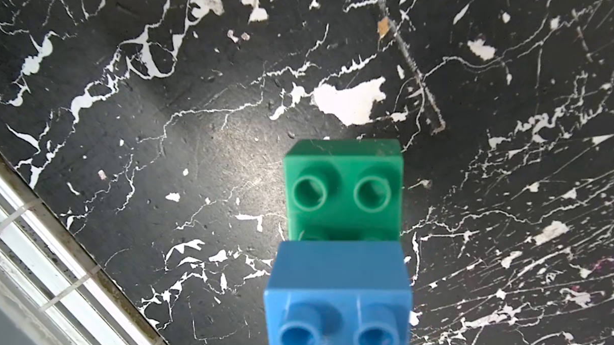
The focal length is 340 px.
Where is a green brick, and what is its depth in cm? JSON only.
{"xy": [343, 178], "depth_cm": 8.8}
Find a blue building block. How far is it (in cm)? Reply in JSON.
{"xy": [339, 291], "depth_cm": 7.2}
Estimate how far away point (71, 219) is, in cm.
24.0
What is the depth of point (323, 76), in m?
0.19
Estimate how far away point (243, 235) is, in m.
0.23
